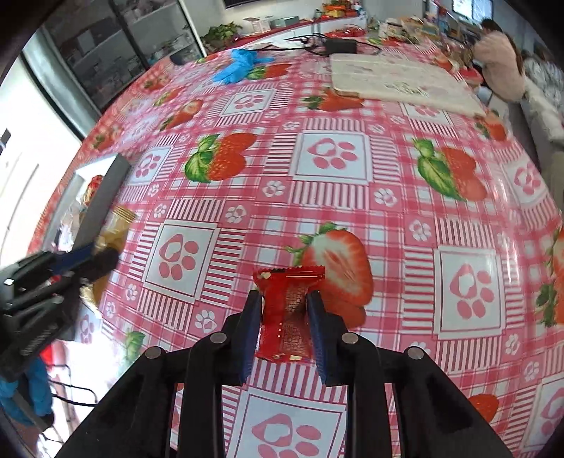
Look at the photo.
| closest between pixel (373,367) and pixel (299,376) | Pixel (373,367). |
| sensor-to-pixel (425,330) distance | 11.8 cm. |
| pixel (256,218) camera distance | 18.0 cm. |
| distance camera to pixel (274,403) | 11.8 cm. |
